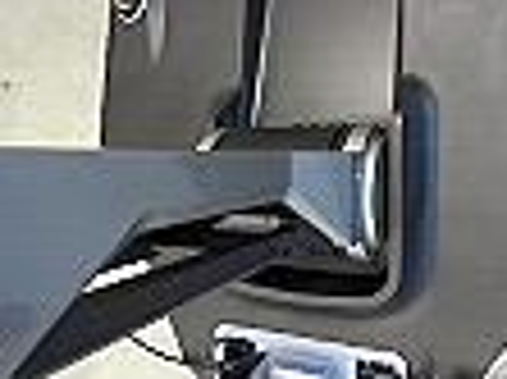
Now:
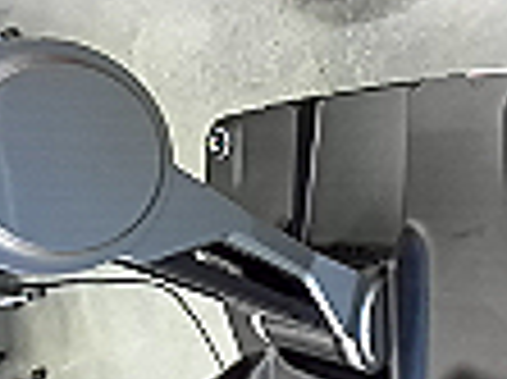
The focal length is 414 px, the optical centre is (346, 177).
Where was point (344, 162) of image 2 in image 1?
[310, 21]
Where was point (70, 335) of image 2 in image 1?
out of view
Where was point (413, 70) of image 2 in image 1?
out of view
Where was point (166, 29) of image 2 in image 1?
out of view
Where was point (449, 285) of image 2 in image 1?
[465, 144]
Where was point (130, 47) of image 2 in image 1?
out of view
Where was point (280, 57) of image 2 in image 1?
out of view
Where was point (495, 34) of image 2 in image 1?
out of view
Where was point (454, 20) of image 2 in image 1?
out of view
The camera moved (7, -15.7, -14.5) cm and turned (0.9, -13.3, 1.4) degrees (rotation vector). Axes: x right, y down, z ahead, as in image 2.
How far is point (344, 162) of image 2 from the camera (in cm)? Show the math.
In image 1: (310, 21)
Lens distortion: small
With the camera's turn undone = (310, 21) rotated by (-0.9, 13.3, -1.4) degrees = (403, 27)
Disparity in y = 27 - 162 = -135 px
Pixels from centre = 27 - 177 = -150 px
Depth = (focal length * move down - pixels from centre * move ahead) / disparity = (414 * (-15.7) - (-150) * (-14.5)) / (-135) = (-6499.8 - 2175) / (-135) = -8674.8 / (-135) = 64.3 cm
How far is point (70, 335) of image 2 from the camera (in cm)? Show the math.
In image 1: out of view, so can't triangulate
Depth by eye ≈ 181.3 cm
